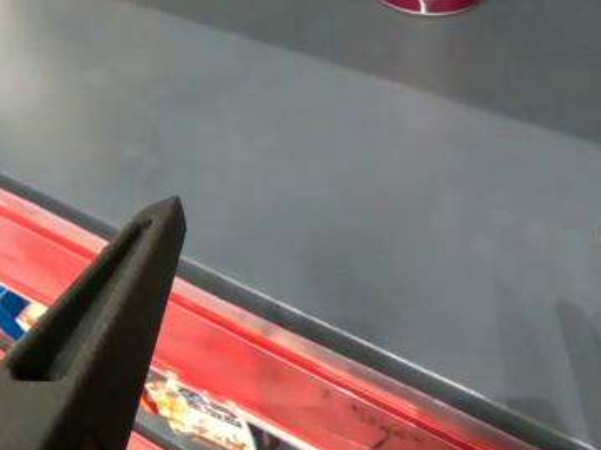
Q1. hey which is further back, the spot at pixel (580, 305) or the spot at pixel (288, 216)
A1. That's the spot at pixel (288, 216).

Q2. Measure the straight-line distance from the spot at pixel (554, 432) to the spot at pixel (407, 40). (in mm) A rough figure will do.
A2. Best guess: 225 millimetres.

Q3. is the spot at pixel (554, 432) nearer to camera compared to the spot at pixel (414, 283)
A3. Yes

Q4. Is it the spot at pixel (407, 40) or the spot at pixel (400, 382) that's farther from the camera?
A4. The spot at pixel (407, 40).

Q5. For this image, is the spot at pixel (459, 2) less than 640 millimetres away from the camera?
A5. Yes

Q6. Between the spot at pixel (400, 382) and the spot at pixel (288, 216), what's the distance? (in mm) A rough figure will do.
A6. The distance is about 84 millimetres.

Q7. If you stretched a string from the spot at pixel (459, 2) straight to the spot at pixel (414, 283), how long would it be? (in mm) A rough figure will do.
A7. I get 220 millimetres.

